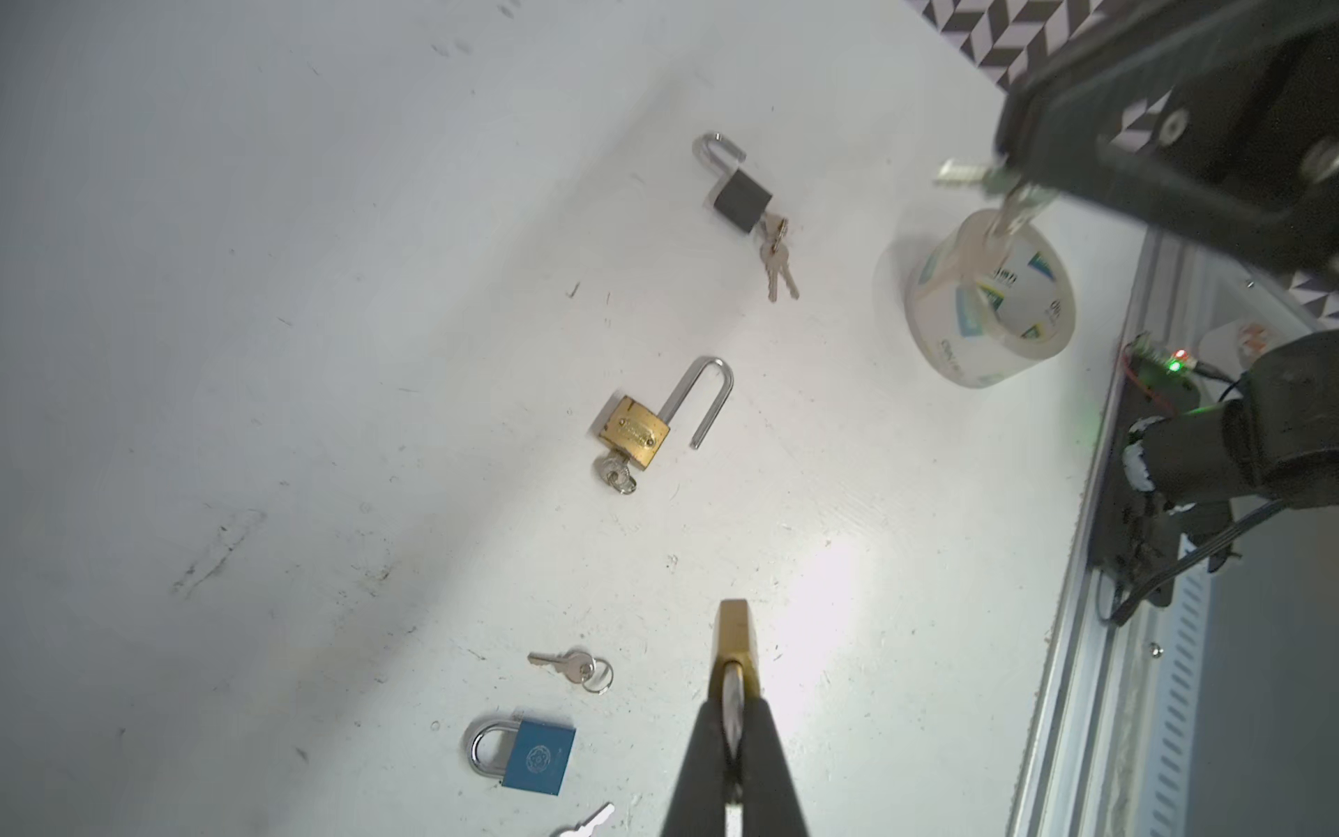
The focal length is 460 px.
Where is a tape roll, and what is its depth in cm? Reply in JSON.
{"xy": [987, 321], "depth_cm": 29.3}
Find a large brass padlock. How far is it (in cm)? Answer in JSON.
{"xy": [634, 431], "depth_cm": 24.6}
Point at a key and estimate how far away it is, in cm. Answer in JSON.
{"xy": [574, 664], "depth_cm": 22.1}
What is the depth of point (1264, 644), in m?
0.37
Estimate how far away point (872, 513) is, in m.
0.29
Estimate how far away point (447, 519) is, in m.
0.22
